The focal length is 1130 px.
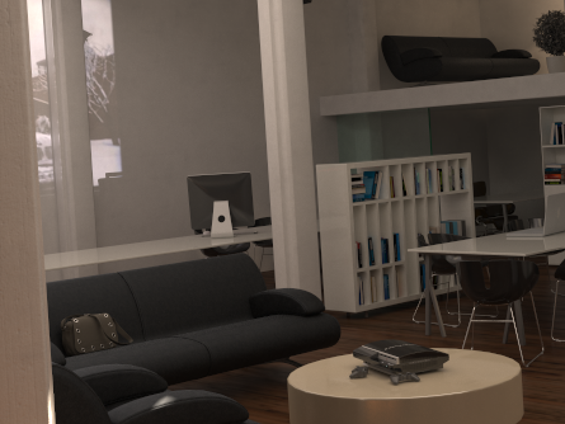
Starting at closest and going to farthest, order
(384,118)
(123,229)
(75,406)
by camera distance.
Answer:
(75,406) → (123,229) → (384,118)

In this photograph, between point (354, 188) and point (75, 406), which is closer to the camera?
point (75, 406)

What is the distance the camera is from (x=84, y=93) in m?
16.7

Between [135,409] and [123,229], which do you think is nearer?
[135,409]

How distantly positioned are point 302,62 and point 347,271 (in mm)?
2564

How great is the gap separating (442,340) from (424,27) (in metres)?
11.5

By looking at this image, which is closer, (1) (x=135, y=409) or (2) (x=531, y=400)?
(1) (x=135, y=409)

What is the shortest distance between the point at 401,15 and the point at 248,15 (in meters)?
3.96

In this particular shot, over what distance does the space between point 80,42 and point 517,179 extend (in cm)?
1035

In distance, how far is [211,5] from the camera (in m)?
18.7

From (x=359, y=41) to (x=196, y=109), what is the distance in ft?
12.7

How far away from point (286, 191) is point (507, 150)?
11.3 m

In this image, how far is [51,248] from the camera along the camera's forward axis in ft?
54.9

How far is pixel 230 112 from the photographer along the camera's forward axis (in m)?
19.0

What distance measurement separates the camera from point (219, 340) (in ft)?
31.7

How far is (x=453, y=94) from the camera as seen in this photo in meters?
18.0

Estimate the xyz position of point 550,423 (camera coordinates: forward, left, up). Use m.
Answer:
(8.40, -2.00, -1.57)

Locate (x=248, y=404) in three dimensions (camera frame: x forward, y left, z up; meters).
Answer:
(9.71, 0.29, -1.64)

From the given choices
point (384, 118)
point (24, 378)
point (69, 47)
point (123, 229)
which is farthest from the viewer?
point (384, 118)

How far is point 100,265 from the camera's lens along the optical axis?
17.3 metres

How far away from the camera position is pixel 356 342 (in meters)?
12.2

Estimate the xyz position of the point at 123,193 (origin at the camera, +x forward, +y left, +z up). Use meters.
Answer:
(17.56, 2.46, 0.29)

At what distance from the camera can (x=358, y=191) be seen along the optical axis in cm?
1371
